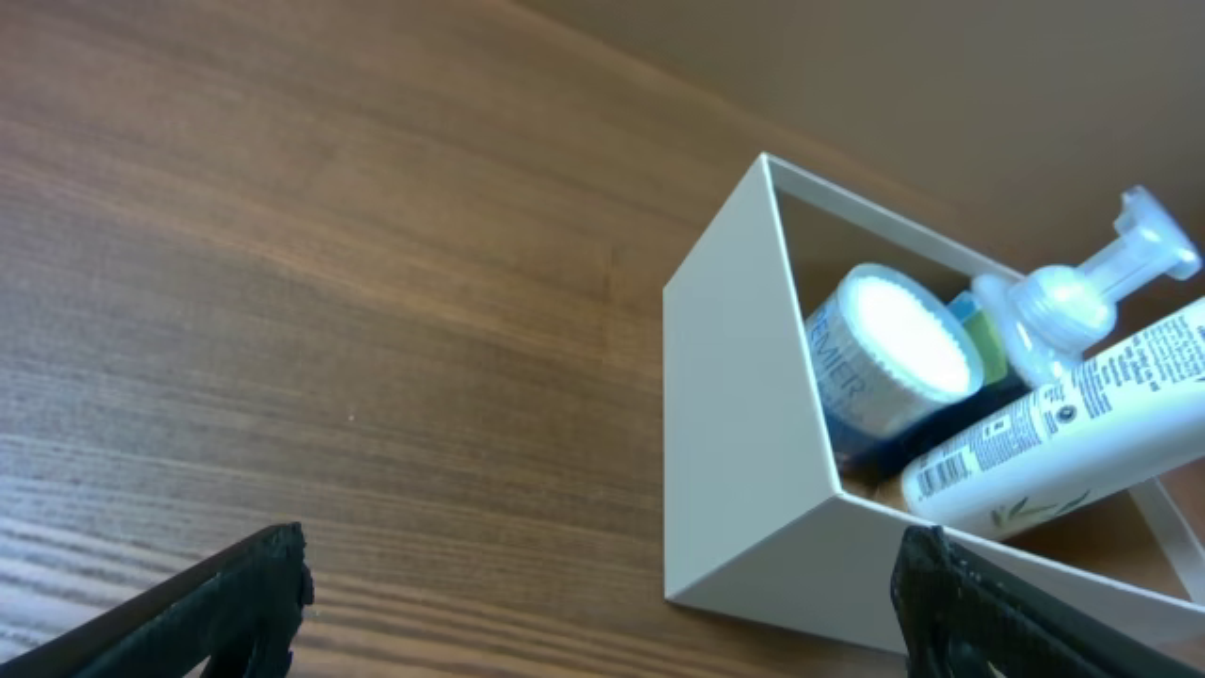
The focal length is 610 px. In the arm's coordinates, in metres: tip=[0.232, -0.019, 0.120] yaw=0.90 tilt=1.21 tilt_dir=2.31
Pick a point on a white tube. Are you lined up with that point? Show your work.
White tube: at (1106, 426)
Where the gripper would land, going straight down: below the image
Error right in the image ≈ 0.211 m
Error up in the image ≈ 0.090 m
Image right, in the arm's axes = (cos(yaw), sin(yaw)) = (cos(0.90), sin(0.90)) = (0.622, 0.783)
Image up, in the arm's axes = (-sin(yaw), cos(yaw)) = (-0.783, 0.622)
Move = error right × image right + error up × image up = 0.211 × (0.622, 0.783) + 0.090 × (-0.783, 0.622) = (0.061, 0.221) m
Goal = tip + move = (0.232, -0.019) + (0.061, 0.221) = (0.293, 0.202) m
Length of the move = √(0.061² + 0.221²) = 0.229 m
Lined up (within 0.02 m)? 0.229 ≥ 0.02, so no
